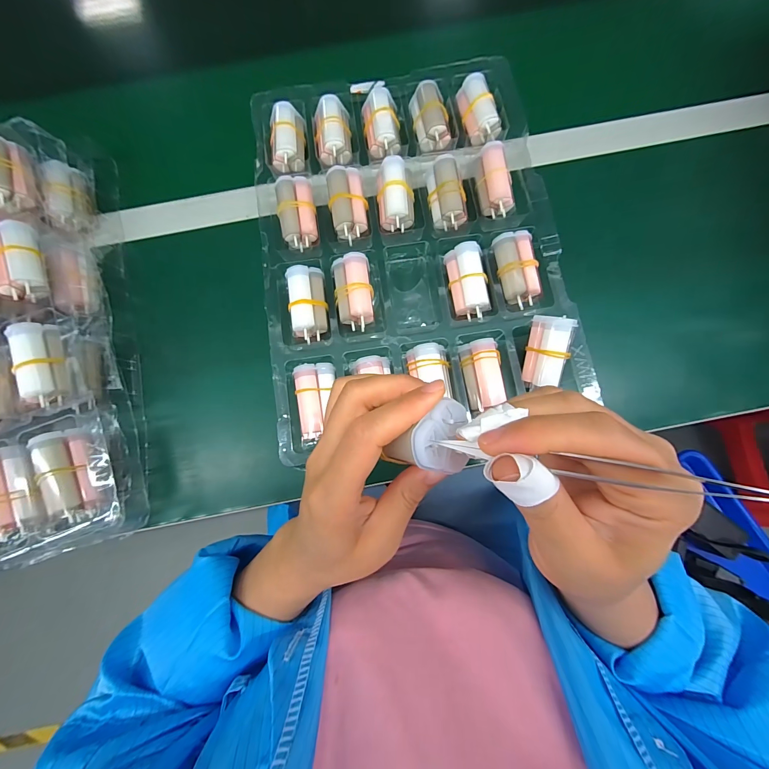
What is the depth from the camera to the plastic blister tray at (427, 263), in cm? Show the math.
Edge pixels: (401, 76), (476, 414)
Actual size parallel to the image plane: about 34.5 cm
Size in the image = sqrt((476 - 401)^2 + (414 - 76)^2) = 346 px
Focal length: about 340 px
Distance from the camera = focal length * actual size / size in the image = 340 * 34.5 / 346 = 33.9 cm
